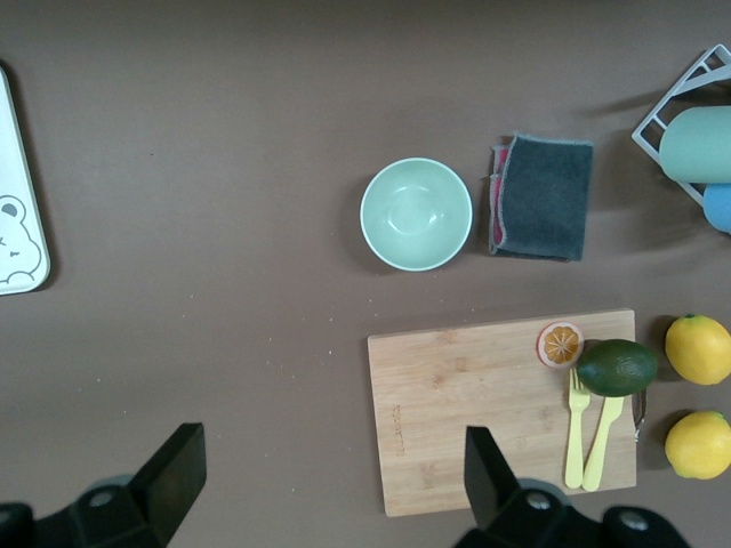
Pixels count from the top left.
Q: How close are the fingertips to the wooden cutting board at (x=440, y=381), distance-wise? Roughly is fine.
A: 39 cm.
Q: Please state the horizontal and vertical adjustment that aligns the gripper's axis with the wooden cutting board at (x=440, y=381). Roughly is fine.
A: Right: 10 cm; down: 11 cm.
